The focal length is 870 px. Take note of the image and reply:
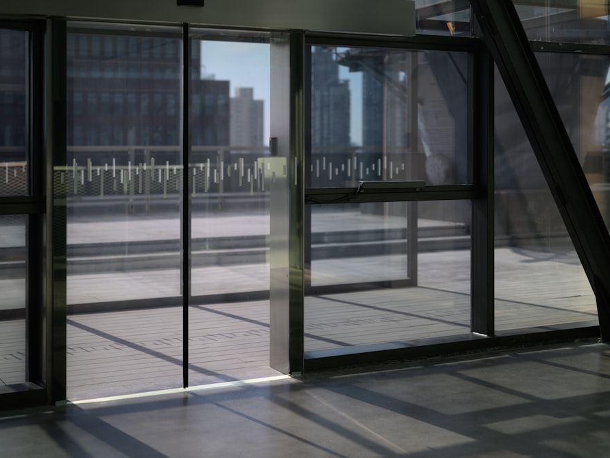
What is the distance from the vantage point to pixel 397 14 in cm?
593

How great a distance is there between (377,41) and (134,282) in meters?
2.37

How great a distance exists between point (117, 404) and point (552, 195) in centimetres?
367

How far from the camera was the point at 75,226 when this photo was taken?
5.17 m

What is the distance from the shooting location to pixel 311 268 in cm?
598

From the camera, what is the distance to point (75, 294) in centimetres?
523

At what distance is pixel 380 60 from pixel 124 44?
1846 mm

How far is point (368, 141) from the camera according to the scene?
609cm

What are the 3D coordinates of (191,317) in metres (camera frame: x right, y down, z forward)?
(-0.73, 0.57, 5.58)

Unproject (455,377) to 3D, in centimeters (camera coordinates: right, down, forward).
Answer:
(98, 97, 570)

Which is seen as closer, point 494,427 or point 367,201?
point 494,427

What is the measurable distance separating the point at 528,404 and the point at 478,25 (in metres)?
2.89

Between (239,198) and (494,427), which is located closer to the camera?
(494,427)

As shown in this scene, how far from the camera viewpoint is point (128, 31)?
5.26 m

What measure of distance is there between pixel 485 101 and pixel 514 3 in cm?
80

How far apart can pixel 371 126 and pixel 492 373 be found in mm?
1882

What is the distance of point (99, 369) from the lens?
17.3 ft

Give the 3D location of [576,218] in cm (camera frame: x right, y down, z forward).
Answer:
(208, -8, 668)

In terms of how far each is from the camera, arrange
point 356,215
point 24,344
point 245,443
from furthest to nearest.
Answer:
point 356,215
point 24,344
point 245,443

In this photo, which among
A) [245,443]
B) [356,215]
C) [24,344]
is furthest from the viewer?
[356,215]

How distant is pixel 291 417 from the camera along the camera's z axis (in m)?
4.79

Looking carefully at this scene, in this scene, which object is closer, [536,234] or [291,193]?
[291,193]

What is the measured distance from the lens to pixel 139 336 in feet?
17.7
